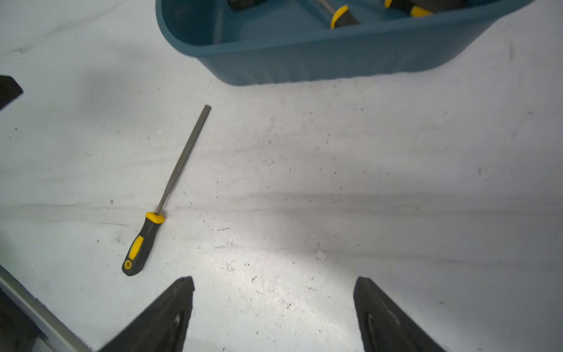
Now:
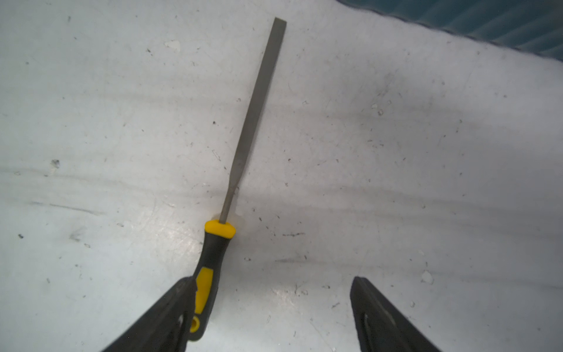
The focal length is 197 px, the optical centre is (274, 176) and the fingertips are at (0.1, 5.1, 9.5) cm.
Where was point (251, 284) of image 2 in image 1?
[201, 264]
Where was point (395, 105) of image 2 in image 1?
[279, 135]
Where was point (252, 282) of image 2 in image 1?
[202, 262]
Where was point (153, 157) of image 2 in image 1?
[151, 192]
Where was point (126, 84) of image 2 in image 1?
[139, 156]
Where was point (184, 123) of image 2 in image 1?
[164, 171]
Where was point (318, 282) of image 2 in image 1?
[241, 261]
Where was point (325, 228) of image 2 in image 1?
[242, 223]
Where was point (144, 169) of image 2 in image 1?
[147, 199]
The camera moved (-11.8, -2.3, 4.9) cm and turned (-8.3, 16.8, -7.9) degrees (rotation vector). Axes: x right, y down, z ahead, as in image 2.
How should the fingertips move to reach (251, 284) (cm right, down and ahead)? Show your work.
Same point in image 1: (201, 264)
Lens distortion: small
With the camera's turn undone = (201, 264) rotated by (8.3, -16.8, 7.9) degrees = (120, 228)
Parallax in x = 120 - 251 = -131 px
Pixels from centre = 120 - 274 = -154 px
Depth = (focal length · move right - pixels from centre · move ahead) / parallax = (197 · (-11.8) - (-154) · 4.9) / (-131) = (-2324.6 - (-754.6)) / (-131) = -1570 / (-131) = 12.0 cm
Right of the camera ≈ -1.4 cm
Down from the camera ≈ 6.2 cm
Offset = (right, down, depth) - fingertips = (-1.4, 6.2, 12.0) - (0.1, 5.1, 9.5) = (-1.5, 1.1, 2.5) cm
Would closing now pinch that exact spot? no
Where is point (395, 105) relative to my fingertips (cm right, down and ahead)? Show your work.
Same point in image 1: (279, 135)
Lens distortion: small
With the camera's turn undone = (279, 135) rotated by (8.3, -16.8, 7.9) degrees = (227, 99)
Parallax in x = 227 - 395 = -168 px
Pixels from centre = 227 - 274 = -47 px
Depth = (focal length · move right - pixels from centre · move ahead) / parallax = (197 · (-11.8) - (-47) · 4.9) / (-168) = (-2324.6 - (-230.3)) / (-168) = -2094.3 / (-168) = 12.5 cm
Right of the camera ≈ 7.7 cm
Down from the camera ≈ -4.1 cm
Offset = (right, down, depth) - fingertips = (7.7, -4.1, 12.5) - (0.1, 5.1, 9.5) = (7.6, -9.2, 3.0) cm
Would closing now pinch that exact spot? no
